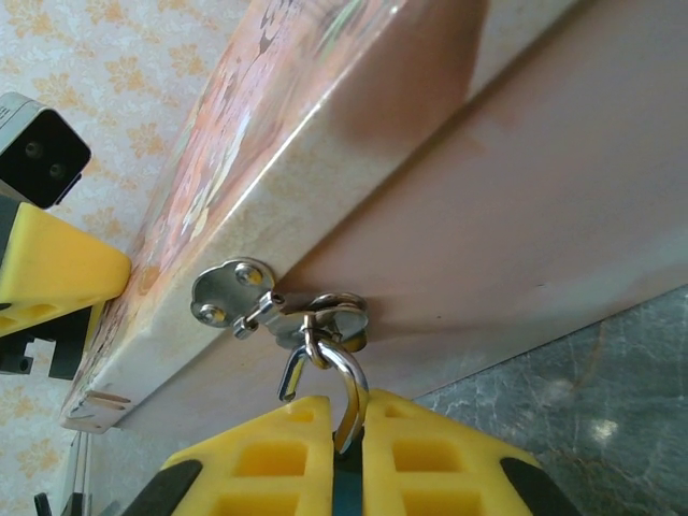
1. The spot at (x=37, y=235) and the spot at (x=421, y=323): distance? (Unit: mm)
127 millimeters
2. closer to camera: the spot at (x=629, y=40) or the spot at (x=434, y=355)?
The spot at (x=629, y=40)
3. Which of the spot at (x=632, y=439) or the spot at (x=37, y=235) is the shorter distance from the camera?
The spot at (x=632, y=439)
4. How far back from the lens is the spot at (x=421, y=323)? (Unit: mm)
94 millimeters
